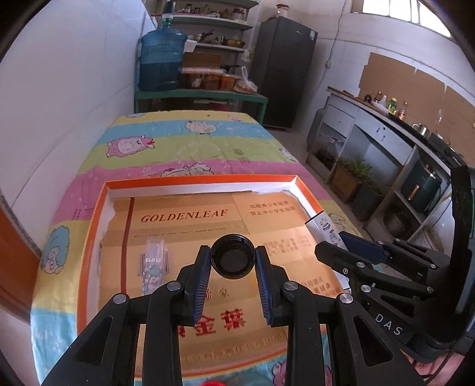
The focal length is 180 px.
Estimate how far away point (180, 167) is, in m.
0.314
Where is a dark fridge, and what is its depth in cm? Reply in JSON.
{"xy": [282, 74], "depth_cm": 169.9}
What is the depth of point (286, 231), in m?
0.238
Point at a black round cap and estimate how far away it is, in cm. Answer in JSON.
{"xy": [233, 257], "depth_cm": 12.3}
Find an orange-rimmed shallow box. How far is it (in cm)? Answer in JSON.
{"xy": [95, 214], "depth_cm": 16.8}
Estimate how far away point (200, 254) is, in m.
0.112
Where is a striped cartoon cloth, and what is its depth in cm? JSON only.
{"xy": [184, 142], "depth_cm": 38.8}
